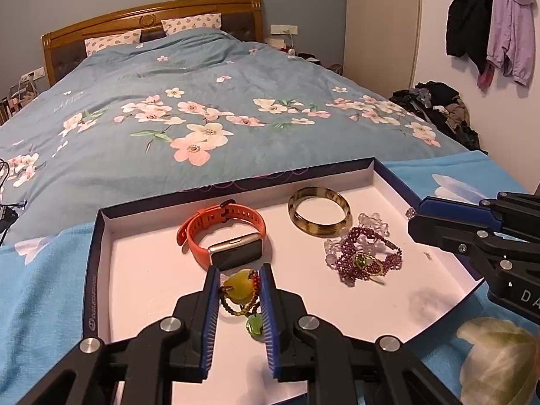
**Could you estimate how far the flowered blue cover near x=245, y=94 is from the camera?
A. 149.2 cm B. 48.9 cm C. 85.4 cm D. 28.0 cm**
C

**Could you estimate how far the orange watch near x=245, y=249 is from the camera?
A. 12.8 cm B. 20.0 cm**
B

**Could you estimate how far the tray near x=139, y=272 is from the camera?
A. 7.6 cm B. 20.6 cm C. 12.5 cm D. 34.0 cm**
B

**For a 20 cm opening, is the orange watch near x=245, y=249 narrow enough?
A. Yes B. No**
A

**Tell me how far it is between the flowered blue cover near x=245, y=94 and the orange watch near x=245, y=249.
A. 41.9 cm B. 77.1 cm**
B

